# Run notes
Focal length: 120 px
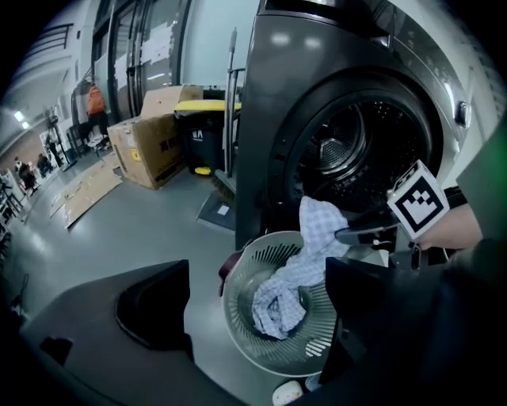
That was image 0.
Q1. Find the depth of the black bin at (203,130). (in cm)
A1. Its depth is about 64.4 centimetres.

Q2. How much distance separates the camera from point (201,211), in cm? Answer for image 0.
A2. Roughly 63.9 centimetres.

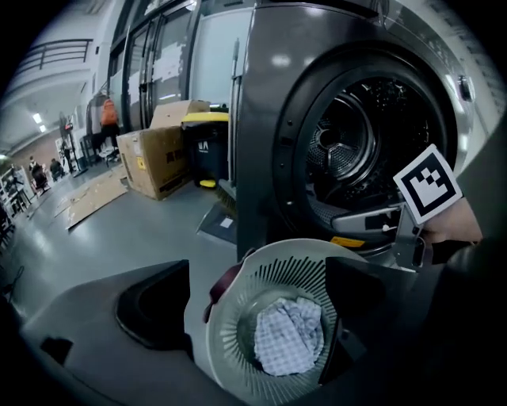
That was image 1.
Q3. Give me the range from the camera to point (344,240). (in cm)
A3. About 25.8 centimetres from the camera.

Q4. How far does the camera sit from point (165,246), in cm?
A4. It's 48.0 centimetres away.

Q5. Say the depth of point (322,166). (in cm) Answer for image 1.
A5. It's roughly 59.7 centimetres from the lens.

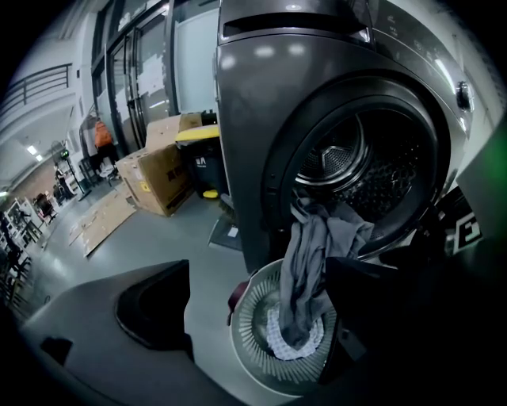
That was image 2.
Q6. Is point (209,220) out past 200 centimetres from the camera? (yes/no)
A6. no

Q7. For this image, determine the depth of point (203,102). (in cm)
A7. About 102.3 centimetres.

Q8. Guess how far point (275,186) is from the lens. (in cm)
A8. Its depth is about 21.6 centimetres.

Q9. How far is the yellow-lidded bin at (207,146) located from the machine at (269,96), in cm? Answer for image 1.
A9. My estimate is 69.2 centimetres.

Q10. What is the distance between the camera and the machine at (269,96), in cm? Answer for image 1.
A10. It's about 13.9 centimetres away.

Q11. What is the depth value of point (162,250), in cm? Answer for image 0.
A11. 47.1 centimetres or so.

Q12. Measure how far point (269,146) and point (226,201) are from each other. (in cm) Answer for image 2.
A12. approx 53.2 centimetres

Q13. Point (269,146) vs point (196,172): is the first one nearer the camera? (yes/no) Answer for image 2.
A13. yes

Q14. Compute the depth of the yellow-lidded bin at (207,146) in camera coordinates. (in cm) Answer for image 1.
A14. The camera is 70.8 centimetres from the yellow-lidded bin at (207,146).

